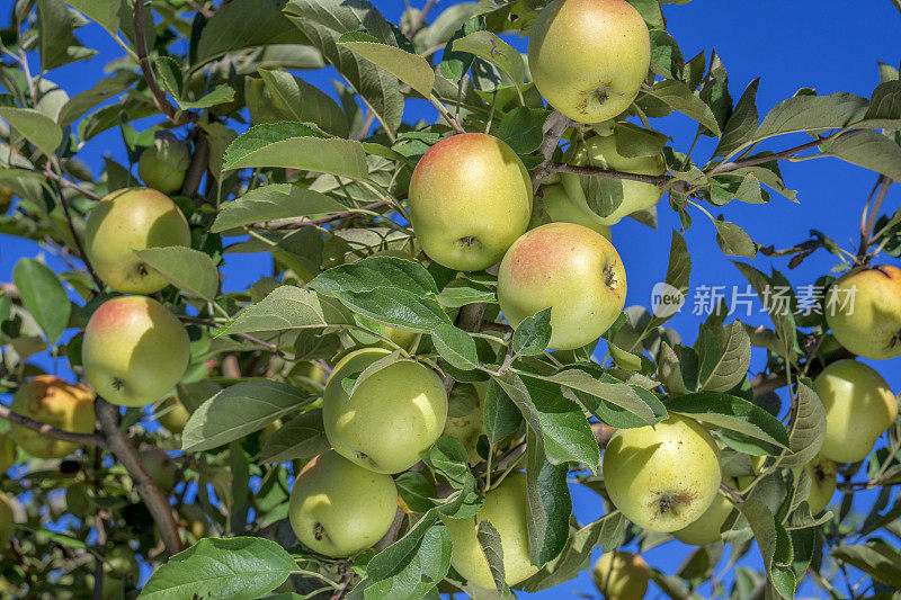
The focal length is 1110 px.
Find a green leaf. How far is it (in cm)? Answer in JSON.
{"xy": [222, 570], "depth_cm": 61.3}
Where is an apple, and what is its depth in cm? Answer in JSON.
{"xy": [469, 200], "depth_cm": 58.4}
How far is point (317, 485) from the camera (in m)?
0.659
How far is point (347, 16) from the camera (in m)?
0.676
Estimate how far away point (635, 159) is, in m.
0.646
